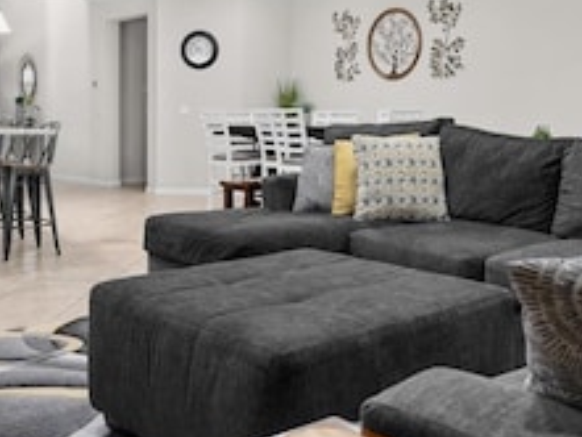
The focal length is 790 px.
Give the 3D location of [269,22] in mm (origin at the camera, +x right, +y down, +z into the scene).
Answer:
(-251, -2346, 9244)

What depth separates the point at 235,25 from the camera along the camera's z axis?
355 inches

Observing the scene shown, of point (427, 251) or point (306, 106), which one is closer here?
point (427, 251)

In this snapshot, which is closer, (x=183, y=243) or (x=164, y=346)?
(x=164, y=346)

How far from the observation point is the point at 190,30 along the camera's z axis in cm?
905

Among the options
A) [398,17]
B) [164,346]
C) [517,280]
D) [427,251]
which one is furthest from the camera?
[398,17]

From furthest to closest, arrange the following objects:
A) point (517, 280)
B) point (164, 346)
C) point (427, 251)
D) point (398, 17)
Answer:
1. point (398, 17)
2. point (427, 251)
3. point (164, 346)
4. point (517, 280)

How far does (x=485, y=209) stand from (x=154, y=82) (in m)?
6.29

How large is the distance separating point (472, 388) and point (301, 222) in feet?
8.06

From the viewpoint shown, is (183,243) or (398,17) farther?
(398,17)

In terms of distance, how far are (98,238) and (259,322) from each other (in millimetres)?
4397

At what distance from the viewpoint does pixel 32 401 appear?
2.65 m

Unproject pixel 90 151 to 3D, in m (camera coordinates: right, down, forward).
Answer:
(-2.73, -0.94, 10.80)

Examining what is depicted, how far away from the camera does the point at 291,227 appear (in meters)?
3.45

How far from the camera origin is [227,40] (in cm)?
905

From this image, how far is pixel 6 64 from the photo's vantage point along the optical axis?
39.8ft

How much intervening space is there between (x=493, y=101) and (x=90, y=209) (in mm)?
4064

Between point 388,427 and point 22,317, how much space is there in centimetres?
299

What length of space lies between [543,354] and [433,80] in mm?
7115

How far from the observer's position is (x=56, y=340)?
334cm

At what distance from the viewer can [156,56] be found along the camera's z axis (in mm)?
9084

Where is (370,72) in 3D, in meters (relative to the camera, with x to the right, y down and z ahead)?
(0.86, -1.61, 8.53)

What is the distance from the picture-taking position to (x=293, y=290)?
7.37ft
